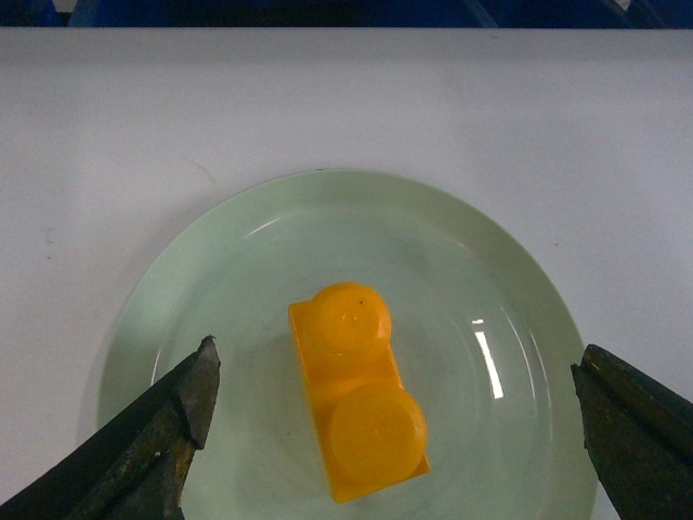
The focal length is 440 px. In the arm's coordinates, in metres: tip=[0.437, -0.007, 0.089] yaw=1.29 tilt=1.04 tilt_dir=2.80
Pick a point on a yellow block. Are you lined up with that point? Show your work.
Yellow block: pixel (358, 394)
Where the gripper would land if it went straight down: (381, 392)
Offset right in the image ≈ -0.006 m
Offset up in the image ≈ -0.001 m
Image right, in the arm's axes = (cos(yaw), sin(yaw)) = (cos(1.29), sin(1.29)) = (0.277, 0.961)
Image up, in the arm's axes = (-sin(yaw), cos(yaw)) = (-0.961, 0.277)
Move = offset right * image right + offset up * image up = -0.006 * (0.277, 0.961) + (-0.001) * (-0.961, 0.277) = (-0.001, -0.006) m
Goal = tip + move = (0.437, -0.007) + (-0.001, -0.006) = (0.436, -0.013) m
Length of the move = sqrt((-0.001)^2 + (-0.006)^2) = 0.006 m
Lined up (within 0.02 m)? 0.006 < 0.02, so yes
